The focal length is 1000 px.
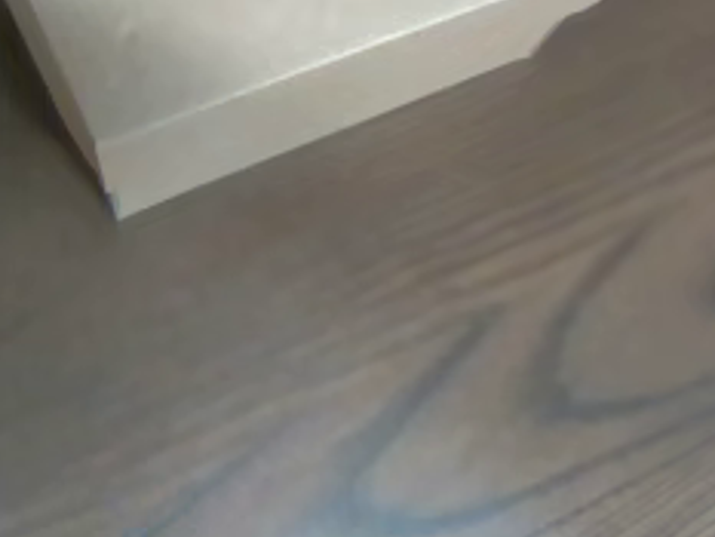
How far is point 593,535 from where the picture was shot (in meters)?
0.402

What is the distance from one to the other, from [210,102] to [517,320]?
17.3 centimetres

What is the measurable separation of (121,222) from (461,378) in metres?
0.147

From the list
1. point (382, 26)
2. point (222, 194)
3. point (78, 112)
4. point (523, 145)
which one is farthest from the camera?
point (523, 145)

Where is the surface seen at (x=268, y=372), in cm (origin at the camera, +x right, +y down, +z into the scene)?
(-3.3, 4.0, 39.2)

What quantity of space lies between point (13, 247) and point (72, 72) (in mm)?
111

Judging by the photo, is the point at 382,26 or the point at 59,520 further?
the point at 59,520

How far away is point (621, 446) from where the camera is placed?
0.412 m

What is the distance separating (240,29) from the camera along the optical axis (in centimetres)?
30.8

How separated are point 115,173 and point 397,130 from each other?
138 millimetres

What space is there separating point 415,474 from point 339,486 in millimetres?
31

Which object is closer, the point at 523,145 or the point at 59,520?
the point at 59,520

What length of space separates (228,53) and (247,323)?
0.124 metres

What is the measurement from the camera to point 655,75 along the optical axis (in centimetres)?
45.0

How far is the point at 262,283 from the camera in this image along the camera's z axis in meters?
0.398

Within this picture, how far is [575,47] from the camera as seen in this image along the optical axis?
44.5cm

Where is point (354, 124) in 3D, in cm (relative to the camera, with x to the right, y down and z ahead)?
(0.0, -6.0, 41.4)

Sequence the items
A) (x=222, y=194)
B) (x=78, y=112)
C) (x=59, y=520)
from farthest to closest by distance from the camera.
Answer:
(x=222, y=194)
(x=59, y=520)
(x=78, y=112)

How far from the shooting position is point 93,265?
1.273 ft

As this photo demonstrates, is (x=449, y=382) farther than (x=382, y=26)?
Yes

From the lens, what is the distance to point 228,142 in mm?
350

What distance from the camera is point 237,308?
0.395m

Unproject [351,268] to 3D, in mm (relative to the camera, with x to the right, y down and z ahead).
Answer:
(-1, 0, 406)
